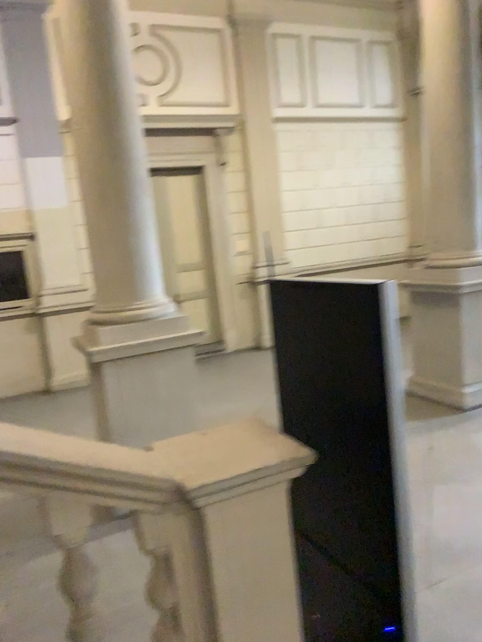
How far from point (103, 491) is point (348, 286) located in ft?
3.32

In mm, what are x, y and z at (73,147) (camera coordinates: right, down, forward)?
(-1250, -1266, 3951)

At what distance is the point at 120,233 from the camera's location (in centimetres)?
405

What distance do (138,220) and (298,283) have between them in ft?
7.63

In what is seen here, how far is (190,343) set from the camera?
422 centimetres

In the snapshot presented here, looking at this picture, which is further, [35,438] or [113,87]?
[113,87]

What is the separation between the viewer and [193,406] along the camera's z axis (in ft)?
14.4

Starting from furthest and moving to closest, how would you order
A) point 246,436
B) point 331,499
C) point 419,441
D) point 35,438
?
point 419,441, point 331,499, point 246,436, point 35,438

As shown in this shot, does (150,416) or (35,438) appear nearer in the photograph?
(35,438)

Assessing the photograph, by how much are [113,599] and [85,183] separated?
9.20 feet

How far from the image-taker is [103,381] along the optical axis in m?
3.97

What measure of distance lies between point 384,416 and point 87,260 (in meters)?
2.96

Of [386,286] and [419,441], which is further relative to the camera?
[419,441]

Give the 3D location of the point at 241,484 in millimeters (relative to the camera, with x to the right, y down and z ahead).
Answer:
(-3, 508, 1644)

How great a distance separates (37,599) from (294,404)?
85.8 inches

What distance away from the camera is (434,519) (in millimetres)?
3582

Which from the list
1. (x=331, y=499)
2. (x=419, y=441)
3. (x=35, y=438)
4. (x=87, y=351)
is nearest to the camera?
(x=35, y=438)

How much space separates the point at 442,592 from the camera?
9.43 feet

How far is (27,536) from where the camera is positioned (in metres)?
3.90

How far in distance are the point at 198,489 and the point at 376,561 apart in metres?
0.75

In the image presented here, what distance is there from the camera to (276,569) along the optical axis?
5.95 feet

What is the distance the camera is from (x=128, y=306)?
4.11 m

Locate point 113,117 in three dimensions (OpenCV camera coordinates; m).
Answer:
(-0.95, -1.49, 3.94)
